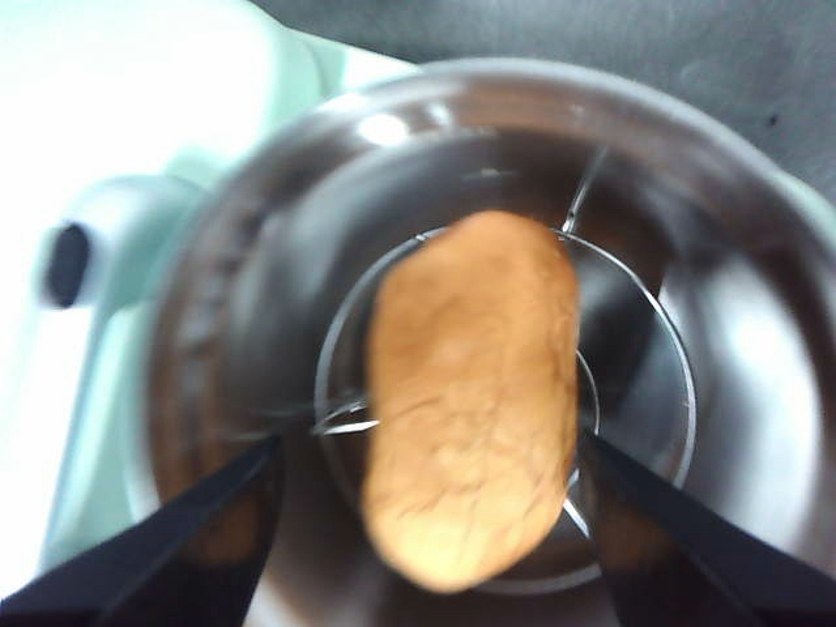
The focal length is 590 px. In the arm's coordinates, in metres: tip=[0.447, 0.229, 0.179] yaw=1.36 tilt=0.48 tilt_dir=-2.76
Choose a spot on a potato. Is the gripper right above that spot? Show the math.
Potato: pixel (470, 400)
Spot straight below the gripper: (442, 444)
Gap right in the image ≈ 0.006 m
Gap up in the image ≈ 0.009 m
Image right, in the arm's axes = (cos(yaw), sin(yaw)) = (cos(1.36), sin(1.36)) = (0.209, 0.978)
Image up, in the arm's axes = (-sin(yaw), cos(yaw)) = (-0.978, 0.209)
Move = gap right × image right + gap up × image up = 0.006 × (0.209, 0.978) + 0.009 × (-0.978, 0.209) = (-0.008, 0.008) m
New position = tip + move = (0.447, 0.229) + (-0.008, 0.008) = (0.439, 0.237) m
Length of the move = √((-0.008)² + 0.008²) = 0.011 m
Lined up (within 0.02 m)? 0.011 < 0.02, so yes
